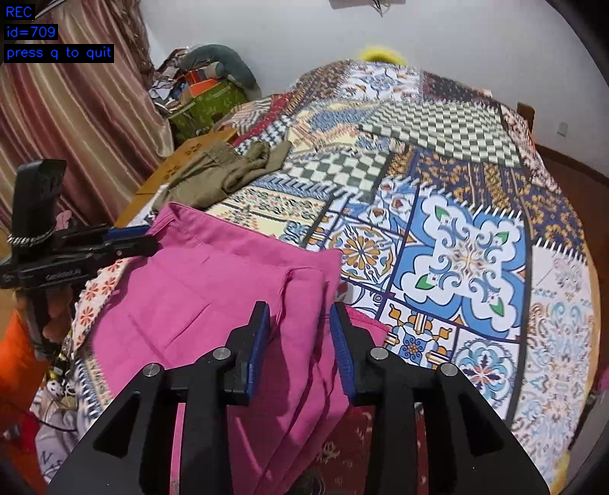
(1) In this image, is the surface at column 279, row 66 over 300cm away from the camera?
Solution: no
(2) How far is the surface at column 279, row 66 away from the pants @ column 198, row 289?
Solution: 166.8cm
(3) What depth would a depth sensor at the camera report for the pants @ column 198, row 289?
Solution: 15.1cm
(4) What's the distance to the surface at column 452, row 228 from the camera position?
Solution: 19.1cm
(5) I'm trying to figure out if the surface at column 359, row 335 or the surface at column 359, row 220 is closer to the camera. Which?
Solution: the surface at column 359, row 335
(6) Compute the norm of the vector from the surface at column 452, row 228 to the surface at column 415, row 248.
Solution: 4.6cm
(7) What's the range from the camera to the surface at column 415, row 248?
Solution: 19.7cm
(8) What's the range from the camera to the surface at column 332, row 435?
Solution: 11.1cm
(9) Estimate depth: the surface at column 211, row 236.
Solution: 19.1cm
